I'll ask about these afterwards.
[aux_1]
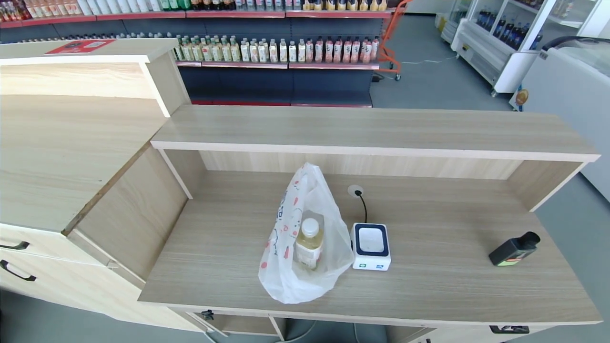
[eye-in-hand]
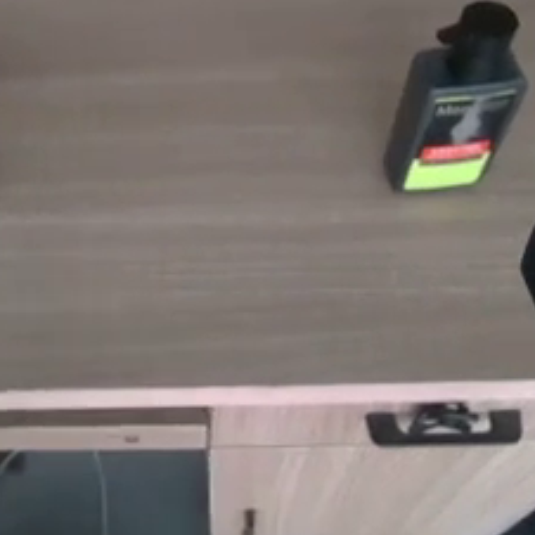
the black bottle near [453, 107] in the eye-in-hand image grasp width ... 0.068 metres
